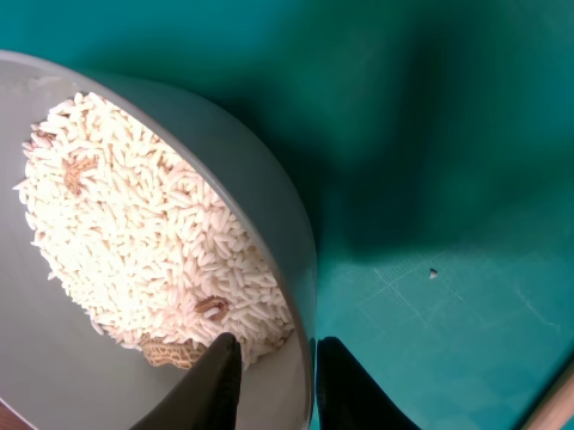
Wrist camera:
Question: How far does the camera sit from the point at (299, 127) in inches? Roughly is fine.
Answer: It's about 4 inches away.

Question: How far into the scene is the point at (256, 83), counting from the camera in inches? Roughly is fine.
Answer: Close to 4 inches.

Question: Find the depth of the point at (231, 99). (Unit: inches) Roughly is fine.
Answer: The depth is 4 inches.

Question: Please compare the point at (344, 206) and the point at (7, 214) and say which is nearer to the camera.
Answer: the point at (344, 206)

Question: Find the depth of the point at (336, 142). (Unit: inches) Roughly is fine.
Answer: About 4 inches.

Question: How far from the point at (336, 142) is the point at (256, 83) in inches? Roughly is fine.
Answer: 1 inch or so.

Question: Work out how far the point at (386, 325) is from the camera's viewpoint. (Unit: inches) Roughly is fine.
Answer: 5 inches from the camera.

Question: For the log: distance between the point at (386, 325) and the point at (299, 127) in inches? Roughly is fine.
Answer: Looks like 3 inches.

